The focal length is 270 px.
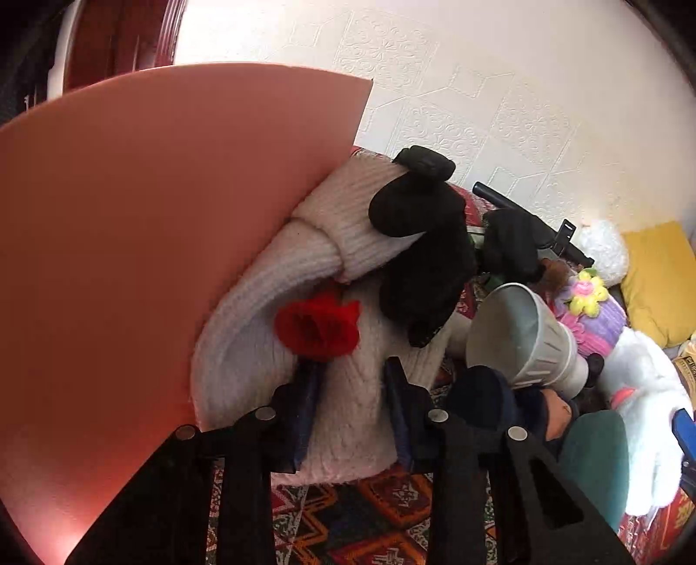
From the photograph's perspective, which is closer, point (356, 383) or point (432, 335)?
point (356, 383)

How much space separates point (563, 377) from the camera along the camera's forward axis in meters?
0.12

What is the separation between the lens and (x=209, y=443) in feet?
0.20

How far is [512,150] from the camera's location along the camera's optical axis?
44.2 centimetres

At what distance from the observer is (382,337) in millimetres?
116

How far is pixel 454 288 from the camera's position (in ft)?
0.39

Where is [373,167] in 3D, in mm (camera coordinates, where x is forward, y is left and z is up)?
(119, -13, 61)

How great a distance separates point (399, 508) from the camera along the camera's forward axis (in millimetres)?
96

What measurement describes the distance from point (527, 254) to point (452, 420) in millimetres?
200

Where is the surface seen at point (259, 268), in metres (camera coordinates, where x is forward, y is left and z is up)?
(0.091, 0.031, 0.009)

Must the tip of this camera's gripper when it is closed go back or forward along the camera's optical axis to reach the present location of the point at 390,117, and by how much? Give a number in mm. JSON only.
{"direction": "forward", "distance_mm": 346}

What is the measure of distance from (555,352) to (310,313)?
0.451 ft

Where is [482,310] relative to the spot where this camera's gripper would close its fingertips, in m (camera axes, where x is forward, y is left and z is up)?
(0.018, -0.083, 0.025)

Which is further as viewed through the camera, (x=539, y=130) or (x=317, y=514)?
(x=539, y=130)

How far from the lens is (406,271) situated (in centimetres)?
11.9

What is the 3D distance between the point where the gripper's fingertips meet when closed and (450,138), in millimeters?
548

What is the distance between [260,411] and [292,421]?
0.01 meters

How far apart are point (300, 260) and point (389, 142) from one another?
0.53 m

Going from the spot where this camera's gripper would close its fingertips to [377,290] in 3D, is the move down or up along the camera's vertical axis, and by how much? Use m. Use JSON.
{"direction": "up", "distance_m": 0.036}

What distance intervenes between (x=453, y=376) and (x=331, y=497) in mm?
107

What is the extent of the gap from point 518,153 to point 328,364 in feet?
2.01

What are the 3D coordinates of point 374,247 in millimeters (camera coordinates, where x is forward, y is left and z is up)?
(107, -11, 19)

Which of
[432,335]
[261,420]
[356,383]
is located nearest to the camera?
[261,420]

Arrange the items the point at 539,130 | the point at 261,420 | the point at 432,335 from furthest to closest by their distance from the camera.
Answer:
the point at 539,130
the point at 432,335
the point at 261,420

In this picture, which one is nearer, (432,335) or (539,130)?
(432,335)

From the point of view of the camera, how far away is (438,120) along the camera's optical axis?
45.5cm

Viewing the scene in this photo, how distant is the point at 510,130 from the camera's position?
0.42 meters
